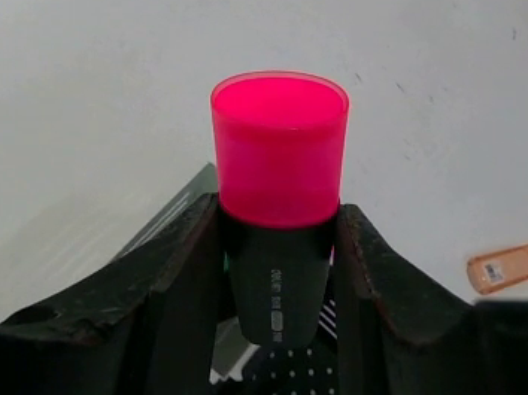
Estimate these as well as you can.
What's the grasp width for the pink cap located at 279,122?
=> 2.6 centimeters
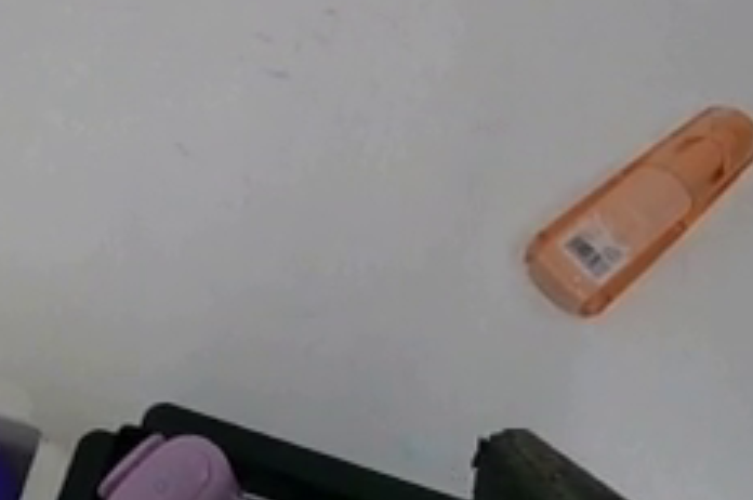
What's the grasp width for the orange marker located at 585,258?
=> 2.5 centimeters
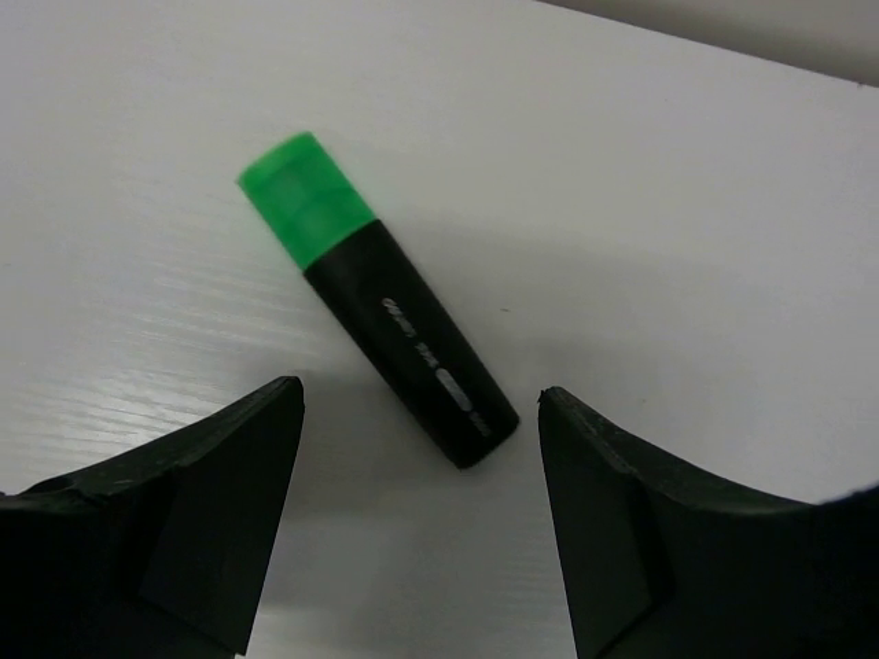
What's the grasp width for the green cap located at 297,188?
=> 2.6 centimeters
